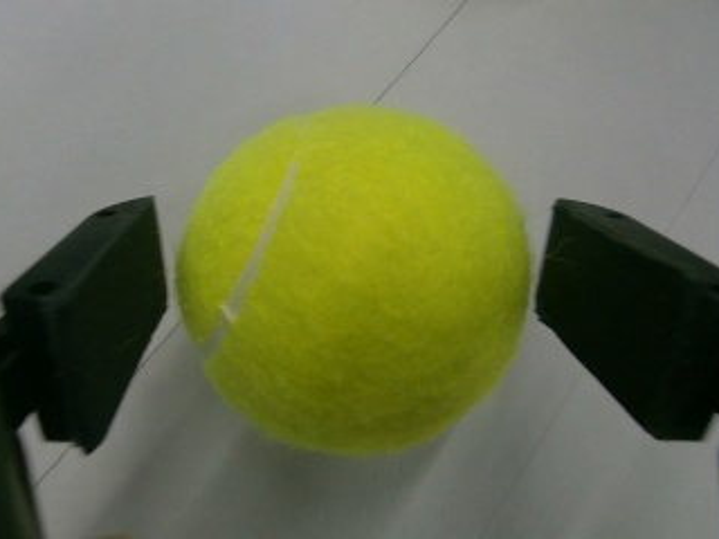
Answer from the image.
viewer distance to the surface at 470,457: 126 millimetres.
the surface at 28,70 camera range: 128 millimetres.
the surface at 147,513-the surface at 34,302 closer to camera: The surface at 34,302.
camera range to the surface at 681,373: 76 millimetres.
